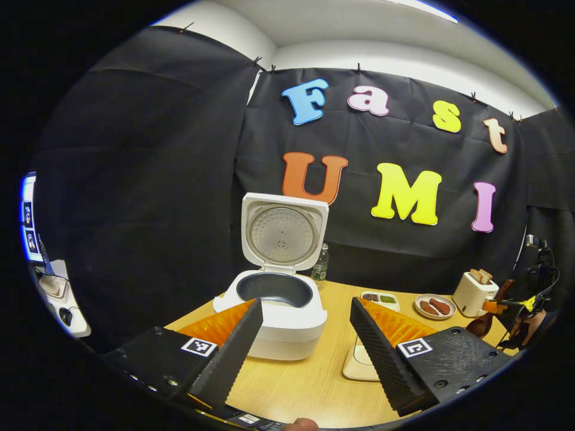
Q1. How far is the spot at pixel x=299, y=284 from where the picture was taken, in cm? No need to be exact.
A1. 50 cm.

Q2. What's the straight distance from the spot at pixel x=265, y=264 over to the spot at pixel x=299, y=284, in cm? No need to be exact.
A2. 12 cm.

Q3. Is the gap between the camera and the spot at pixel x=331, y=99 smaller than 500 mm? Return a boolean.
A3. False

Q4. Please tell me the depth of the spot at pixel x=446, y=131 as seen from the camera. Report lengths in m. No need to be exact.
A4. 0.60 m.

